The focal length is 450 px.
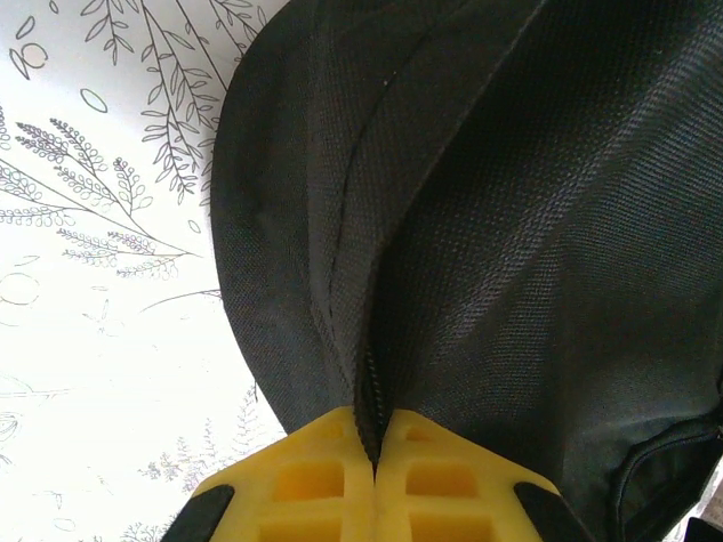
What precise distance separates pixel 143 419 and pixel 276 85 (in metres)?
0.131

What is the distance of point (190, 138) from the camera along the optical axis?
14.7 cm

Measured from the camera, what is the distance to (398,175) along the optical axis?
0.235 ft

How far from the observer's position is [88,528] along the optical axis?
0.170 meters

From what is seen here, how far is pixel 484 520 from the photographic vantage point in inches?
2.27

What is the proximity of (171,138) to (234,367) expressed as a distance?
91 mm

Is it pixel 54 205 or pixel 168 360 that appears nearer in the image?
pixel 54 205

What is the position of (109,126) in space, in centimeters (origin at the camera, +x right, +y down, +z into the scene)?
(-7.7, -4.4, 13.5)

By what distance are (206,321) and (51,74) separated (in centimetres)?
9.1

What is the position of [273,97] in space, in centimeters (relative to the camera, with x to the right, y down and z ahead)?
(-2.9, -5.7, 14.7)

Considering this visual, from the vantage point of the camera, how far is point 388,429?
3.19 inches

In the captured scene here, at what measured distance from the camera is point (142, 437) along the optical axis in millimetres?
170

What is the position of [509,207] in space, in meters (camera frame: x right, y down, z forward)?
(0.029, -0.012, 0.085)

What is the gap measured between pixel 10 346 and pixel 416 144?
14.3 cm

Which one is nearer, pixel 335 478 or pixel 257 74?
pixel 335 478

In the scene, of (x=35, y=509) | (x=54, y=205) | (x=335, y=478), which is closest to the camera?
(x=335, y=478)

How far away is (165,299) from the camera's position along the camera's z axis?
6.24 inches

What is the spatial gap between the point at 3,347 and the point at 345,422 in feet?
0.399

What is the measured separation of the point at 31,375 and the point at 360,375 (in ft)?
0.415

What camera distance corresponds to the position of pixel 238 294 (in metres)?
0.164

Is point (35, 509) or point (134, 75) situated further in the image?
point (35, 509)

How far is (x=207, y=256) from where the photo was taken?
6.35 inches

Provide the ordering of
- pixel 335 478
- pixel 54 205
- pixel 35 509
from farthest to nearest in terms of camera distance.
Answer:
pixel 35 509 → pixel 54 205 → pixel 335 478
